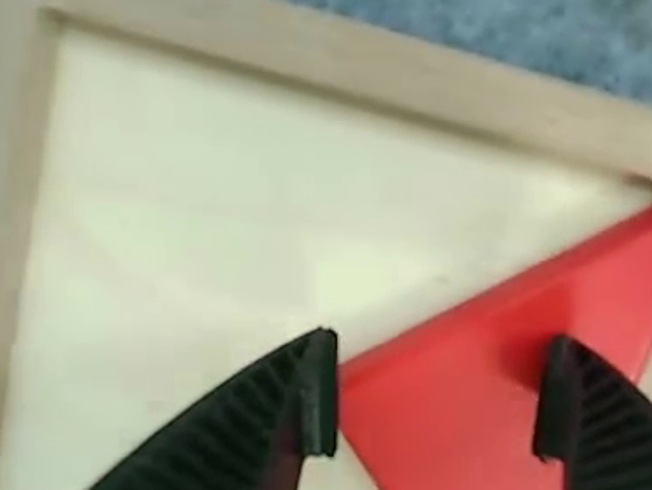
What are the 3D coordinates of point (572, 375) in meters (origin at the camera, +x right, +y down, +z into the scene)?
(0.034, 0.018, 0.107)

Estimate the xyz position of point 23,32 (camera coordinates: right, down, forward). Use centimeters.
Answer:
(-4.3, -3.0, 11.5)

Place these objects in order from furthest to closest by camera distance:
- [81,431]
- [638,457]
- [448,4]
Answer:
[81,431] → [448,4] → [638,457]

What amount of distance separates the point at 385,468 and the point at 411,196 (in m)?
0.04

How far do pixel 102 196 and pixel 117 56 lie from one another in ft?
0.07

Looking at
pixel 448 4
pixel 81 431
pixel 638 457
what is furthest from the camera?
pixel 81 431

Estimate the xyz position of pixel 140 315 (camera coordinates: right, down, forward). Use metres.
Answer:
(-0.031, 0.012, 0.136)

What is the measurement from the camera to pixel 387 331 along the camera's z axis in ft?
0.43

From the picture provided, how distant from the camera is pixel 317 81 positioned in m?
0.11

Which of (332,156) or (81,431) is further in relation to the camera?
(81,431)

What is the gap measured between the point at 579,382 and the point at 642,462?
16mm

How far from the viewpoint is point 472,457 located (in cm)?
13.0

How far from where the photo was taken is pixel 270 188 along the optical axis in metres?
0.12

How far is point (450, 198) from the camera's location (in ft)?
0.40

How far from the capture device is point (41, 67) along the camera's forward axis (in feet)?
0.39

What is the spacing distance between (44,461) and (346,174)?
77mm

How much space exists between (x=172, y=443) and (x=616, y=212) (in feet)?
0.24

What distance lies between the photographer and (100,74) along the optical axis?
4.81 inches

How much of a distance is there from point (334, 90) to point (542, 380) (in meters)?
0.05

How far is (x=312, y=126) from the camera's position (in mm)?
121

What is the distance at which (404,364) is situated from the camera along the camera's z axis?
4.92 inches

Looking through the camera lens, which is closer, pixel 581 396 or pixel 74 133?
pixel 581 396

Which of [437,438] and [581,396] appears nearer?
[581,396]
